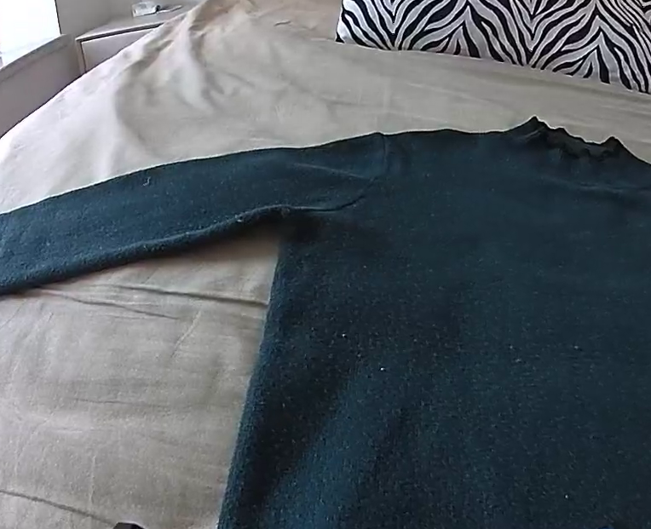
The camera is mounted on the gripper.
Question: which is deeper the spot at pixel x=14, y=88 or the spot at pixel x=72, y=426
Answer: spot at pixel x=14, y=88

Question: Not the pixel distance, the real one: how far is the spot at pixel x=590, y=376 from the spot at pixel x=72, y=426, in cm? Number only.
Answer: 25.9

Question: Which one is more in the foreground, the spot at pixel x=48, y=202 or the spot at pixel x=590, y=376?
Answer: spot at pixel x=590, y=376

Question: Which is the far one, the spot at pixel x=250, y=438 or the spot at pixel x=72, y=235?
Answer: spot at pixel x=72, y=235

